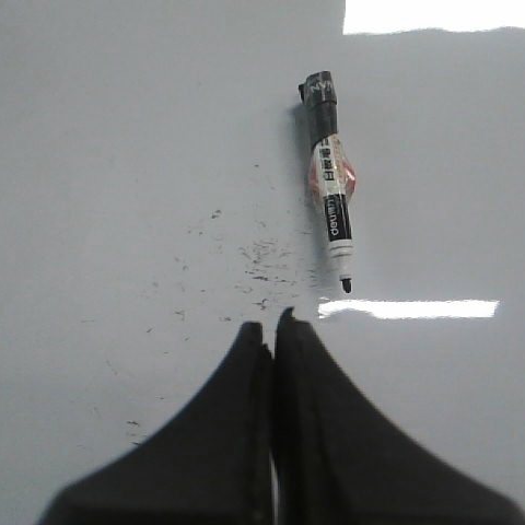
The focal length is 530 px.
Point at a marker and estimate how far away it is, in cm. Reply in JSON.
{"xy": [331, 181], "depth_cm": 32.0}
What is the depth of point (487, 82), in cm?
36.2
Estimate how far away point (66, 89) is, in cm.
35.9
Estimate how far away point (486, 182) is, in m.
0.349
